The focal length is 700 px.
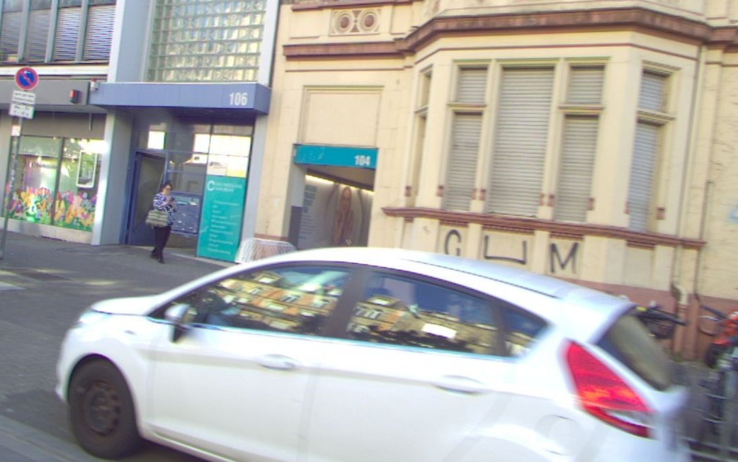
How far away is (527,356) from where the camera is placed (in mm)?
3171

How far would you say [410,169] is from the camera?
40.7 feet

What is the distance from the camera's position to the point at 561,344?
3.14 metres

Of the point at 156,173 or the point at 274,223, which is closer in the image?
the point at 274,223

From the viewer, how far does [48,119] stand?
18879 millimetres

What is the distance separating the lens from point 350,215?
17.0 metres

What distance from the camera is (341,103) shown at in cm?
1378

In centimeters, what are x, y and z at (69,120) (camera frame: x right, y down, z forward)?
(-812, -288, 1849)

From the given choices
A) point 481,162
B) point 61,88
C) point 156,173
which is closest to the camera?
point 481,162

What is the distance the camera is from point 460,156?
11.5 metres

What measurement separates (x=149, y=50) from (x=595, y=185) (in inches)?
470

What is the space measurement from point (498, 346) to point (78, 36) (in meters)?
17.4

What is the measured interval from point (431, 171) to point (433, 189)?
29cm

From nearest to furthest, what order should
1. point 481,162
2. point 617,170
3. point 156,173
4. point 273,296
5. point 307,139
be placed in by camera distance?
point 273,296 → point 617,170 → point 481,162 → point 307,139 → point 156,173

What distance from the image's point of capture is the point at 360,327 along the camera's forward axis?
11.7 ft

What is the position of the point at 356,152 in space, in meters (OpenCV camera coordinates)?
(-0.25, -1.46, 13.61)

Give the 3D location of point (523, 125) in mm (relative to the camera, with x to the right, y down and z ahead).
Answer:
(2392, -1588, 11067)

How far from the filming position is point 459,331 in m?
4.67

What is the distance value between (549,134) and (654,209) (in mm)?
1856

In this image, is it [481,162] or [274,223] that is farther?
[274,223]

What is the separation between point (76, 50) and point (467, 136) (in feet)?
37.1

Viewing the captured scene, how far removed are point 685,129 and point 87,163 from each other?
14.3m

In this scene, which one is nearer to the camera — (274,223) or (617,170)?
(617,170)
